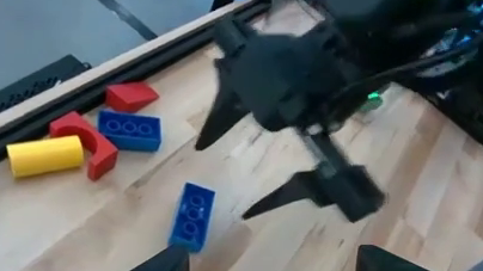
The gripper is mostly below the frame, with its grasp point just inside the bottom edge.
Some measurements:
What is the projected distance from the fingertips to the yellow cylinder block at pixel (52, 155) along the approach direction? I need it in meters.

0.242 m.

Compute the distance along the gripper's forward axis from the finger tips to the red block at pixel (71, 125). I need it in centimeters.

Approx. 26.8 cm.

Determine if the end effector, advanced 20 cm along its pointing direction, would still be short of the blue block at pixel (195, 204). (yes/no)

yes

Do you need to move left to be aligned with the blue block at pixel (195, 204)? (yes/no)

yes

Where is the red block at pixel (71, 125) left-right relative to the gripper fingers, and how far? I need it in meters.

0.170 m left, roughly.

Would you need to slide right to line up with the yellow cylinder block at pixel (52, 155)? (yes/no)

no

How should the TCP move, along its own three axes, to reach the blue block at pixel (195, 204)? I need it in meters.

In the end effector's own frame, reaching the blue block at pixel (195, 204) takes a move of 0.053 m left, 0.089 m down and 0.261 m forward.

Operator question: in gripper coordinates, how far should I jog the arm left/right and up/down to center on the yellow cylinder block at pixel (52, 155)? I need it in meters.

Move the gripper 0.180 m left and 0.034 m down.

